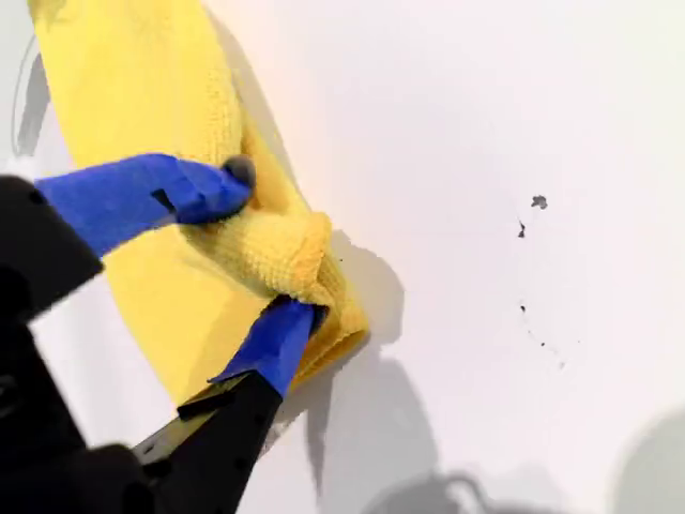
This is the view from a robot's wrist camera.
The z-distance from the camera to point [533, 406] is 5 inches.
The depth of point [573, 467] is 5 inches.
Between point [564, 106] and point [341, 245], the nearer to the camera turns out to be point [564, 106].
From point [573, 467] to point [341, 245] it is 4 inches.
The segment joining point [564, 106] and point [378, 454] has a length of 5 inches.
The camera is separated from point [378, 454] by 6 inches.
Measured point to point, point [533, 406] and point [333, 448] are 3 inches apart.
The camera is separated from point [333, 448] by 7 inches.
